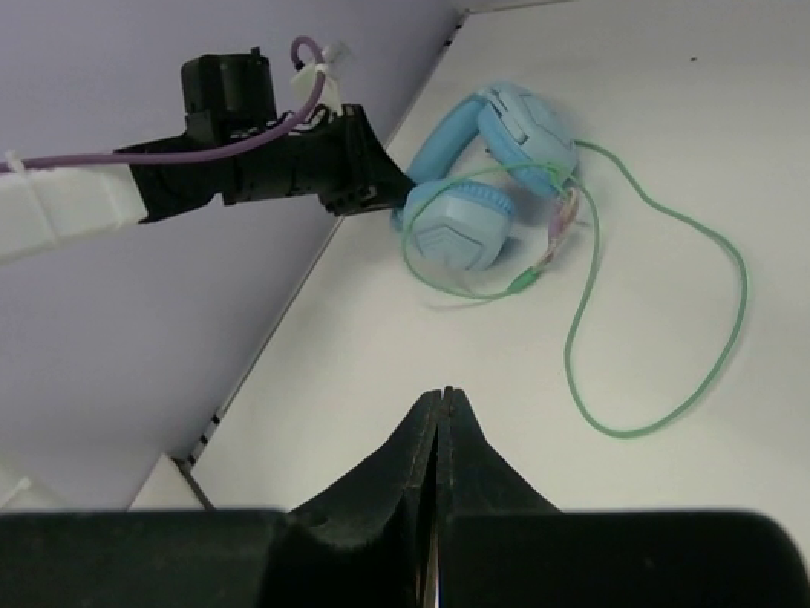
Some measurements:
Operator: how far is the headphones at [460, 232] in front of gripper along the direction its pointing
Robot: Roughly 12.1 inches.
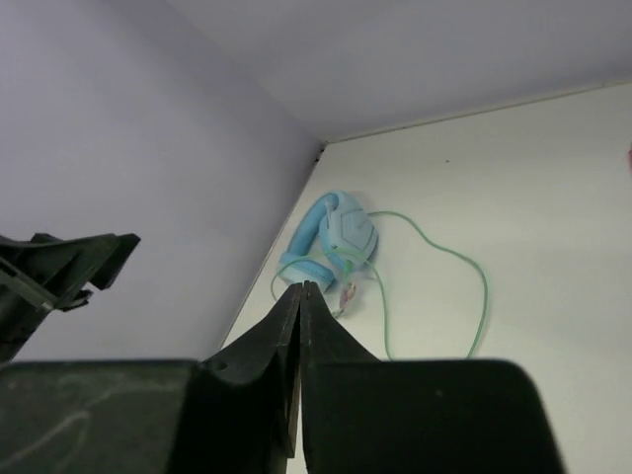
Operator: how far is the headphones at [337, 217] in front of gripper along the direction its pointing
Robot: Roughly 12.7 inches.
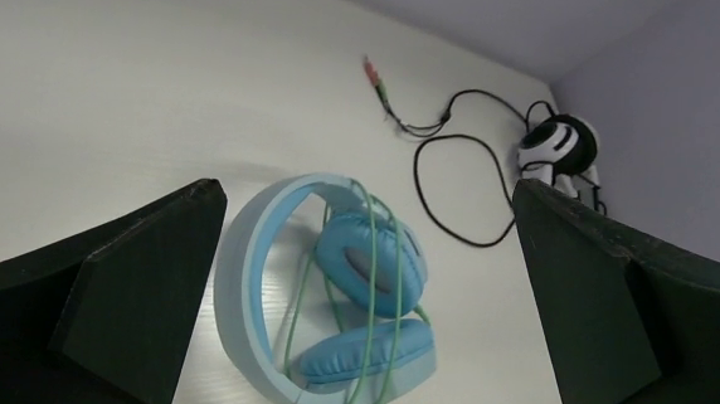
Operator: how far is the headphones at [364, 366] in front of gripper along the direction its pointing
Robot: Roughly 0.4 inches.
